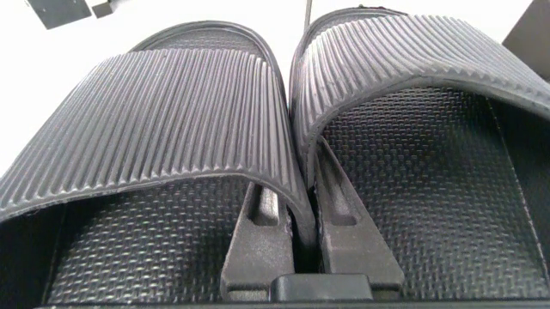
[INFO] depth at the spot at 274,33: 79.4 cm
